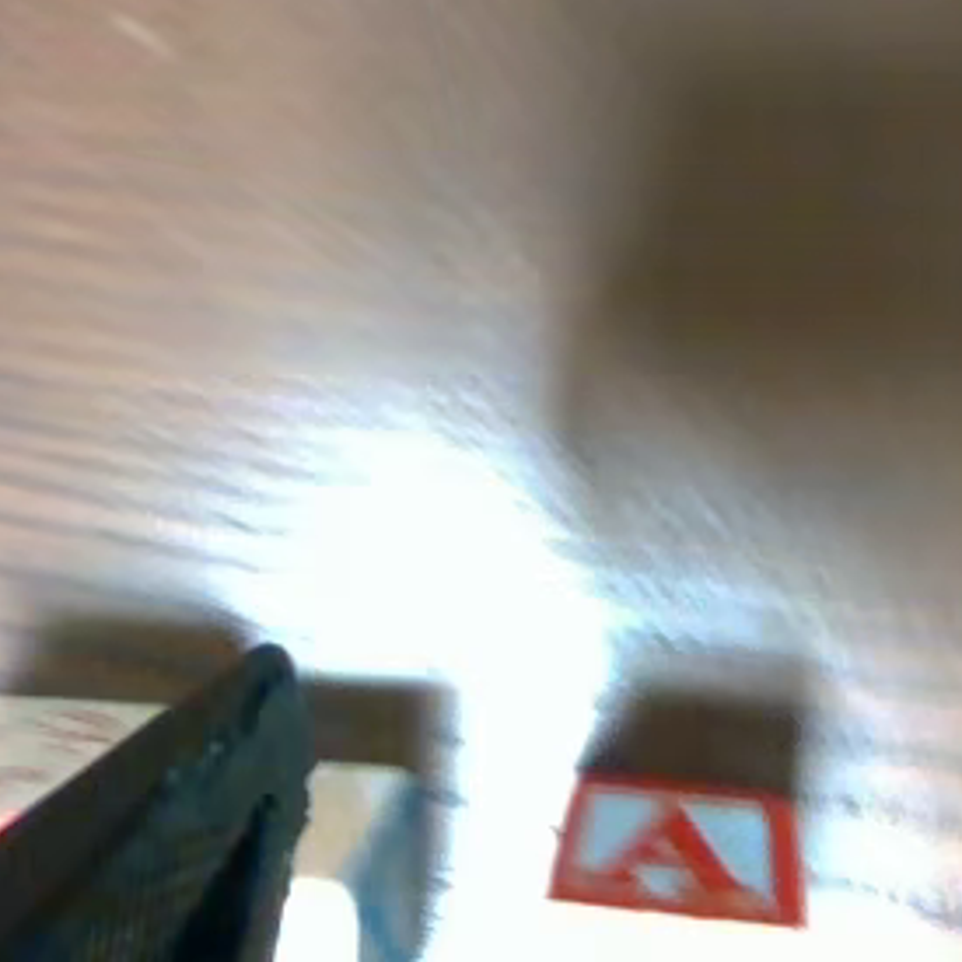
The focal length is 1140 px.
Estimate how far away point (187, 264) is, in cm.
15.0
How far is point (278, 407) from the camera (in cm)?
15.0
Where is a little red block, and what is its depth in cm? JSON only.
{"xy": [669, 844], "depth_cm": 13.5}
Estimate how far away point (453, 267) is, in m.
0.147
